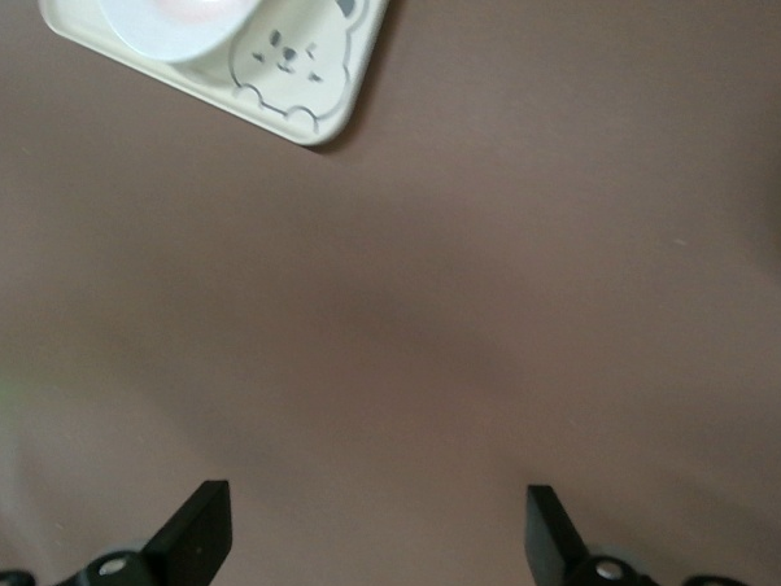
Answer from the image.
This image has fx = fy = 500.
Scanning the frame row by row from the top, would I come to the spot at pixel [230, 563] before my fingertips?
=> no
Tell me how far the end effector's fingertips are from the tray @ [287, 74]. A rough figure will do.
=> 12 inches
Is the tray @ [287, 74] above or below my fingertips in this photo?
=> above
